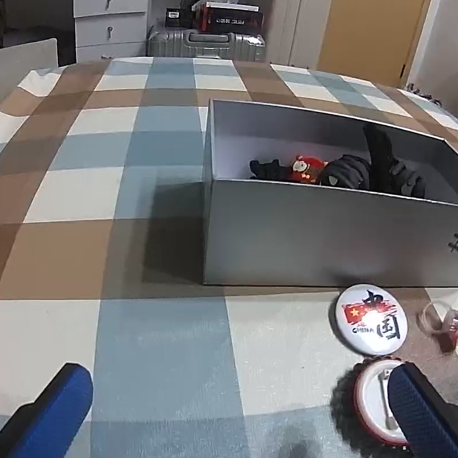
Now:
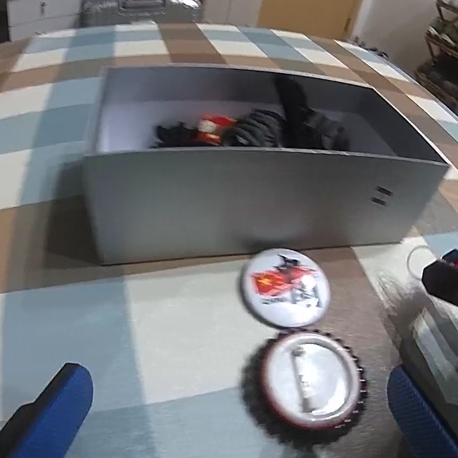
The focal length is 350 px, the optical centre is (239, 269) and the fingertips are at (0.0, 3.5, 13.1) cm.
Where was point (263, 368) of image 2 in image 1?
[355, 388]
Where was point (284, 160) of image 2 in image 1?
[376, 203]
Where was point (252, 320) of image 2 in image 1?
[342, 347]
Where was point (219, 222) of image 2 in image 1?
[314, 255]
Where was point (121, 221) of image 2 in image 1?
[231, 244]
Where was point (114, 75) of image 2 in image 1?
[217, 106]
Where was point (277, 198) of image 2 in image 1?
[370, 238]
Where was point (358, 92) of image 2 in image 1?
[433, 144]
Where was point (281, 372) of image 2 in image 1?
[370, 393]
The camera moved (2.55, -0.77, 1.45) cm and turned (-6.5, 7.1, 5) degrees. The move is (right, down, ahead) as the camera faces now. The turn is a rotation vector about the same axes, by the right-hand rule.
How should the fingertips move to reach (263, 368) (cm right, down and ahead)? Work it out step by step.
In image 1: (355, 388)
Lens distortion: too large to triangulate
Depth by eye ≈ 13.2 cm
Right of the camera = (x - centre x) * depth / focal length = (263 - 239) * 13.2 / 350 = 0.9 cm
Down from the camera = (y - centre y) * depth / focal length = (368 - 269) * 13.2 / 350 = 3.7 cm
From the fingertips = (right, down, depth) - fingertips = (0.9, 3.7, 13.2) - (0.0, 3.5, 13.1) = (0.9, 0.2, 0.1) cm
Is that point where the fingertips would close? yes
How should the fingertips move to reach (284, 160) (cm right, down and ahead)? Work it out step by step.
In image 1: (376, 203)
Lens distortion: too large to triangulate
Depth by eye ≈ 13.6 cm
Right of the camera ≈ 1.8 cm
Down from the camera ≈ -4.4 cm
From the fingertips = (right, down, depth) - fingertips = (1.8, -4.4, 13.6) - (0.0, 3.5, 13.1) = (1.8, -7.9, 0.5) cm
Is that point where the fingertips would close? no
